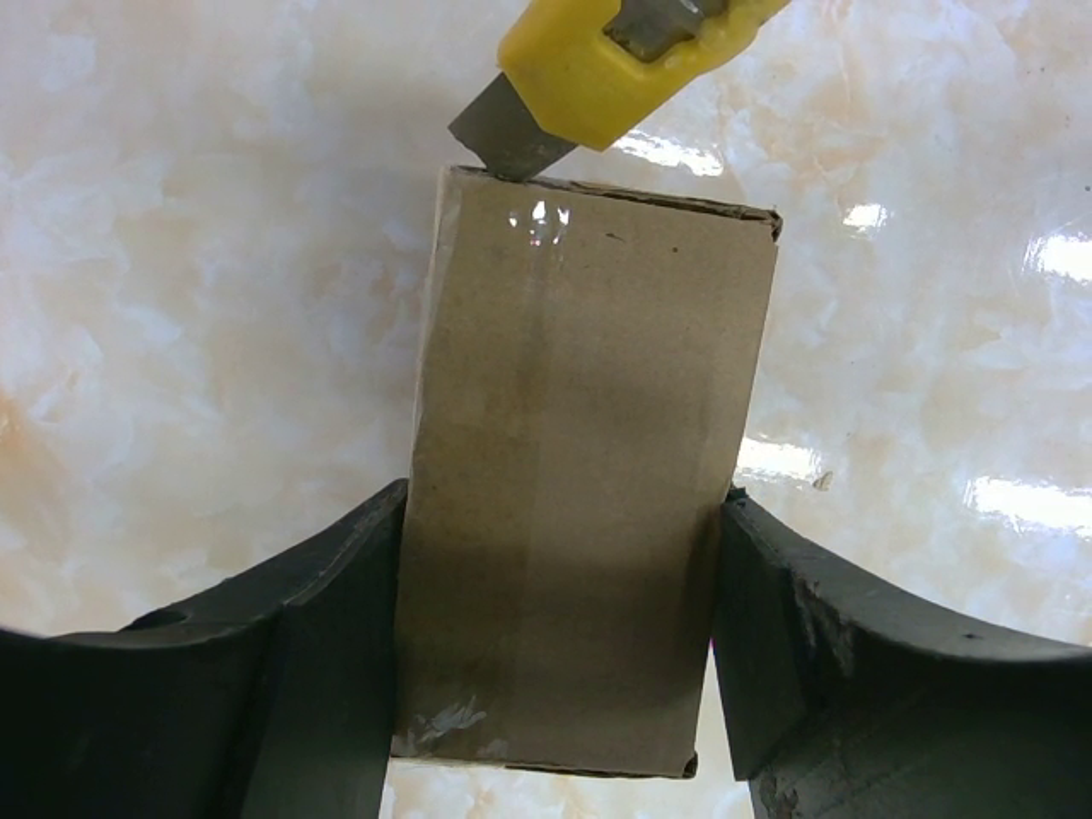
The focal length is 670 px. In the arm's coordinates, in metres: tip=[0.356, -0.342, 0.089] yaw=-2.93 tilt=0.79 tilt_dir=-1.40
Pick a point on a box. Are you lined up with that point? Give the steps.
Box: pixel (580, 476)
Going straight down, the gripper lands at: (559, 496)
Gap right in the image ≈ 0.003 m
Gap up in the image ≈ 0.010 m
Image right, in the arm's axes = (cos(yaw), sin(yaw)) = (cos(-2.93), sin(-2.93)) = (-0.978, -0.210)
Image up, in the arm's axes = (-sin(yaw), cos(yaw)) = (0.210, -0.978)
Move = gap right × image right + gap up × image up = 0.003 × (-0.978, -0.210) + 0.010 × (0.210, -0.978) = (-0.001, -0.010) m
Target = tip + move = (0.356, -0.342) + (-0.001, -0.010) = (0.355, -0.352) m
Length of the move = √((-0.001)² + (-0.010)²) = 0.010 m
Lined up (within 0.02 m)? 0.010 < 0.02, so yes
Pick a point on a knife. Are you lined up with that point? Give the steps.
Knife: pixel (599, 60)
Going straight down, the gripper lands at: (559, 496)
Gap right in the image ≈ 0.004 m
Gap up in the image ≈ 0.069 m
Image right, in the arm's axes = (cos(yaw), sin(yaw)) = (cos(-2.93), sin(-2.93)) = (-0.978, -0.210)
Image up, in the arm's axes = (-sin(yaw), cos(yaw)) = (0.210, -0.978)
Move = gap right × image right + gap up × image up = 0.004 × (-0.978, -0.210) + 0.069 × (0.210, -0.978) = (0.011, -0.068) m
Target = tip + move = (0.356, -0.342) + (0.011, -0.068) = (0.367, -0.410) m
Length of the move = √(0.011² + (-0.068)²) = 0.069 m
Lined up (within 0.02 m)? 0.069 ≥ 0.02, so no
